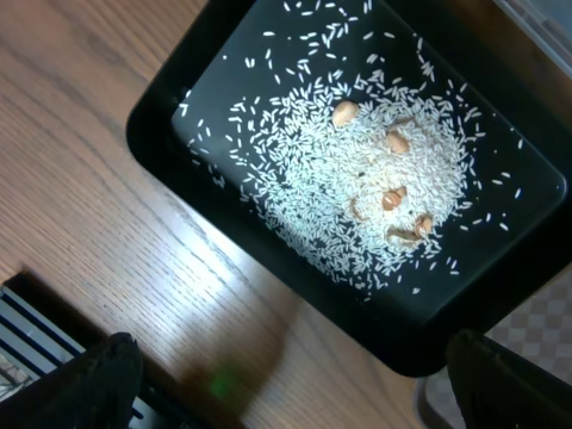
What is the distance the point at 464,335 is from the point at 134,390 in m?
0.080

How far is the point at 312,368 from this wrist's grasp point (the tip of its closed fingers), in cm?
25.1

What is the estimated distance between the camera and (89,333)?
0.335 meters

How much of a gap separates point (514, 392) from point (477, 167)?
23.2 cm

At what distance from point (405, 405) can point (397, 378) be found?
0.029 meters

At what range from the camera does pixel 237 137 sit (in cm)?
27.5

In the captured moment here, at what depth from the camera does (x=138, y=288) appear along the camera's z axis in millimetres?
320

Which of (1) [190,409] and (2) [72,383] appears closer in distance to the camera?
(2) [72,383]

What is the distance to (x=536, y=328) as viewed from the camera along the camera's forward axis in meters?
0.294

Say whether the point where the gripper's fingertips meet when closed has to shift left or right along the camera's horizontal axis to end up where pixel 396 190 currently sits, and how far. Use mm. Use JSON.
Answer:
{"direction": "right", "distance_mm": 75}

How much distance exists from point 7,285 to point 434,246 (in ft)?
1.106

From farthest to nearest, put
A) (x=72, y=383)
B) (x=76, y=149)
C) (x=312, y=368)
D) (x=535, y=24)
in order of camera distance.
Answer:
(x=312, y=368), (x=76, y=149), (x=535, y=24), (x=72, y=383)

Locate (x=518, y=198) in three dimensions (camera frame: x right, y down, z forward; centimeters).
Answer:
(16.4, -1.1, 26.8)

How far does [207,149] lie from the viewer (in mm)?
279

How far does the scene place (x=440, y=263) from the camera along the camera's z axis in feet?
0.941

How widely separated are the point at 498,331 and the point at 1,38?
42.7 cm

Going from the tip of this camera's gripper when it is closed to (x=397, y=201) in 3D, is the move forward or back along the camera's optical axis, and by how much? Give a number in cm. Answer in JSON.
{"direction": "forward", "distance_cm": 16.9}

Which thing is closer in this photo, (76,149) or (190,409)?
(76,149)

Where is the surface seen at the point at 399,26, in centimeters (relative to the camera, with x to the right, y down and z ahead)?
(7.3, -12.0, 24.6)

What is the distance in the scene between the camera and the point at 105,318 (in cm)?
33.1

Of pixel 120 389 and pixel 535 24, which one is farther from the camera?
pixel 535 24

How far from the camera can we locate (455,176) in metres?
0.267

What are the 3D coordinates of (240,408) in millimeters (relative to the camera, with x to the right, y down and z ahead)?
(-41, 173, 344)

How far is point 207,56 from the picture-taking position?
0.843 feet

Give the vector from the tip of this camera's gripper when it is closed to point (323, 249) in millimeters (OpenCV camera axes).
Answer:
(28, -7, 197)

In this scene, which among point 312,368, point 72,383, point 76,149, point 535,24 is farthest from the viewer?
point 312,368

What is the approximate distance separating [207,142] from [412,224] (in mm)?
158
